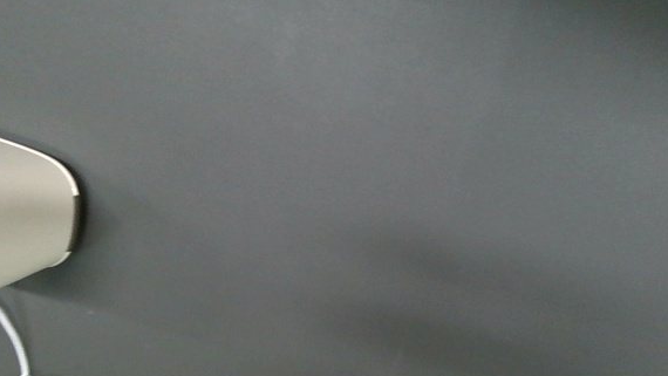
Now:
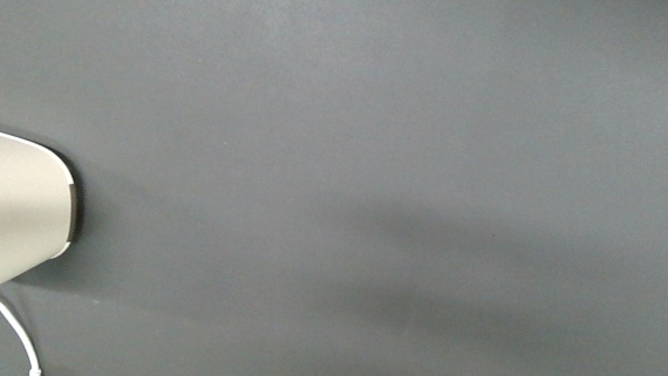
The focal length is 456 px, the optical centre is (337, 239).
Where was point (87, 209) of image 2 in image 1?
[88, 220]
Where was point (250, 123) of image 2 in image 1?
[252, 147]
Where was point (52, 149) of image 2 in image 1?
[59, 160]
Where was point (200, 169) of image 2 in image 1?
[202, 189]
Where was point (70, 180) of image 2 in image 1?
[75, 192]
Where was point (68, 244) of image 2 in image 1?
[68, 253]
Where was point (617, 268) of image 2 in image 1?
[609, 313]
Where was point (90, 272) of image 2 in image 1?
[87, 282]
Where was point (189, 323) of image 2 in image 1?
[180, 340]
